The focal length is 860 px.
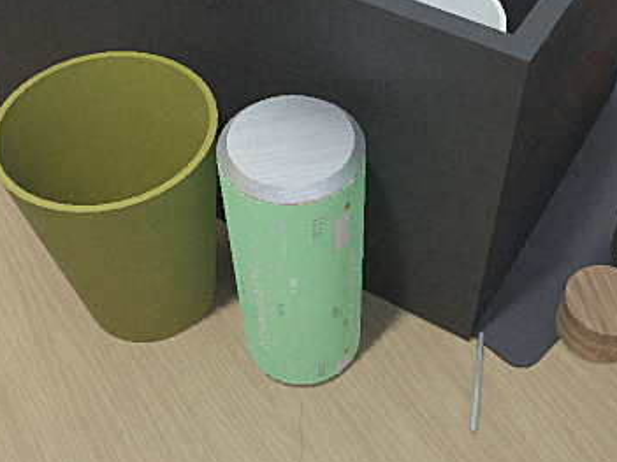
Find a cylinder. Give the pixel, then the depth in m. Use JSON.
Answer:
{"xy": [602, 313], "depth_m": 0.381}

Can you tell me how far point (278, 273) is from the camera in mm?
322

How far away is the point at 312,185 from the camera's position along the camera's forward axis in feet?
0.949

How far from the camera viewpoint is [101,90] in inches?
14.82

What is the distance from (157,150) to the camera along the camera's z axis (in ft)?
1.313

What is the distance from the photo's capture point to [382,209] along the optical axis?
0.367 metres

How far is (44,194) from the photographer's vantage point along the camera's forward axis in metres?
0.378

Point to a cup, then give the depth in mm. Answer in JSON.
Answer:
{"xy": [116, 155], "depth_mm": 402}

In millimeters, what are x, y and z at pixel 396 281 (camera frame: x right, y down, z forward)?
(41, 24, 400)

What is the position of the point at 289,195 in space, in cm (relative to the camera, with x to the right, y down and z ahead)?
(-0.6, -1.2, 28.9)

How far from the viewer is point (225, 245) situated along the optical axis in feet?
1.455

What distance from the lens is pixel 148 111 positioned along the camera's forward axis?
38.5 centimetres
